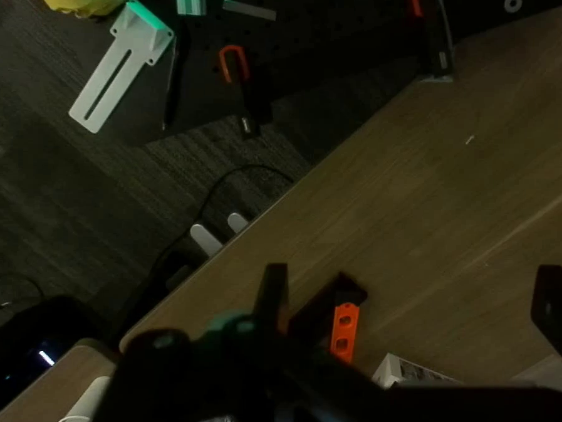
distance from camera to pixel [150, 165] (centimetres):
153.4
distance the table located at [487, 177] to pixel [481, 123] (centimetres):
8.4
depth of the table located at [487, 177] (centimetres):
66.7
